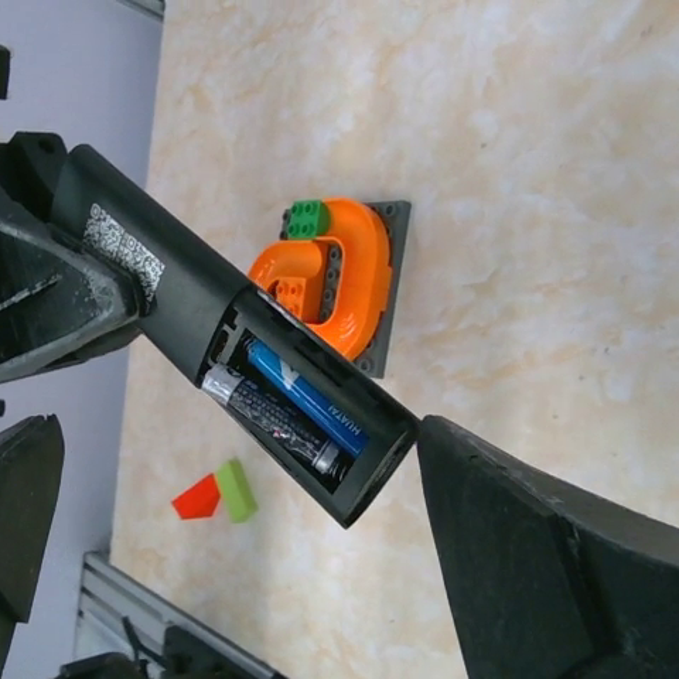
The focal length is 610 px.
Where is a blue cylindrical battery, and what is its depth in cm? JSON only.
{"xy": [345, 432], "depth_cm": 15.4}
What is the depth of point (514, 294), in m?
0.37
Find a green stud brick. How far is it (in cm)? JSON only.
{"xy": [232, 480], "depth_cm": 54.1}
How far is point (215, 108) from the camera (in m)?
0.65
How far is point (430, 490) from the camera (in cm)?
13.8
